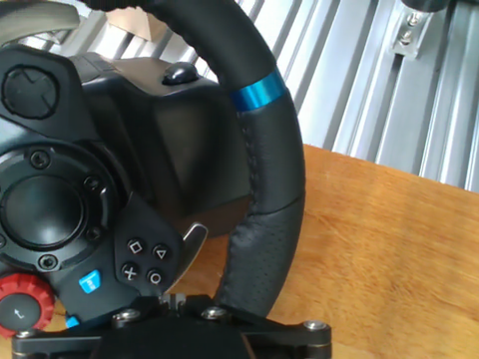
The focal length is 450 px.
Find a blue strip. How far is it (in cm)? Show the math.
Position in the image: (256, 95)
Edge pixels: (237, 107), (282, 80)
Size in pixels = √((282 − 237)² + (107 − 80)²) = 52 px
Actual size ≈ 2.3 cm
Distance from the camera = focal length × actual size ÷ size in pixels = 450 × 2.3 ÷ 52 = 19.9 cm
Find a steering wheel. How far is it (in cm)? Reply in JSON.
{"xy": [269, 189], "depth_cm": 22.3}
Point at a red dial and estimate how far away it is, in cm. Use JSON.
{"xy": [19, 305], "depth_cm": 22.7}
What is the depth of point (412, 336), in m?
0.347
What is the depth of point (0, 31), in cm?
24.2
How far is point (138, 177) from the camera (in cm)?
29.2
